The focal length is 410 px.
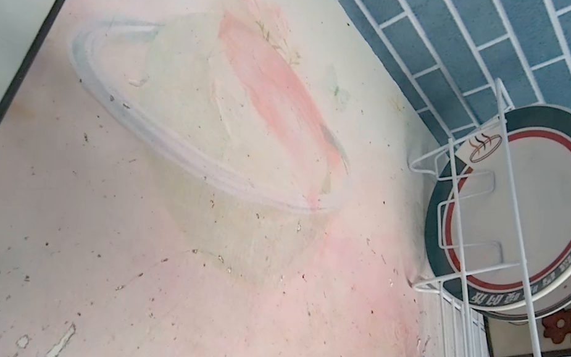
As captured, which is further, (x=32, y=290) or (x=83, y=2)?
(x=83, y=2)

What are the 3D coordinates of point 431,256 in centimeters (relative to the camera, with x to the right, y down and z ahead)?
(16.1, 8.4, 48.3)

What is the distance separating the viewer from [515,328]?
47.3cm

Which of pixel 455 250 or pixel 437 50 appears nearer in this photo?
pixel 455 250

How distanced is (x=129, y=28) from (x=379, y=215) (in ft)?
0.955

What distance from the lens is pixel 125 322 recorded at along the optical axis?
199 millimetres

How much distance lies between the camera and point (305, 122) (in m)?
0.369

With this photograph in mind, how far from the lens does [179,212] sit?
0.788ft

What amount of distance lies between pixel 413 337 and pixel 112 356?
0.325 meters

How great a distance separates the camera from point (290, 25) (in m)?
0.387

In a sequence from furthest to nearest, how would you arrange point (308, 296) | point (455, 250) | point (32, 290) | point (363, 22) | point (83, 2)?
1. point (363, 22)
2. point (455, 250)
3. point (308, 296)
4. point (83, 2)
5. point (32, 290)

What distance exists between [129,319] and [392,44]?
0.461 m

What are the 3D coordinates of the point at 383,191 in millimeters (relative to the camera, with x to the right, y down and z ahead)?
(102, 15, 454)

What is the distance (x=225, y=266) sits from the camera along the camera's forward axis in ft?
0.845

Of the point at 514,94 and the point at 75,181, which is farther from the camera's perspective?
the point at 514,94

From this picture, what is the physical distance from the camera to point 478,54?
54.1 centimetres

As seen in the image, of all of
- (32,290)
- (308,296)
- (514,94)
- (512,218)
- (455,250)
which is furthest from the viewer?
(514,94)

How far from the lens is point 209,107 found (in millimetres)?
280

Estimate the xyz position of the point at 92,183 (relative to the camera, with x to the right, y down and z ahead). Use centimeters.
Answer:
(-9.9, 0.3, 20.3)

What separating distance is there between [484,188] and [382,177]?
0.356 ft

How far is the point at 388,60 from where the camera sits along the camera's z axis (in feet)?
1.854

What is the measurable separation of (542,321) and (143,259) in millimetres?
431

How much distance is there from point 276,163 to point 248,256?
0.255 ft
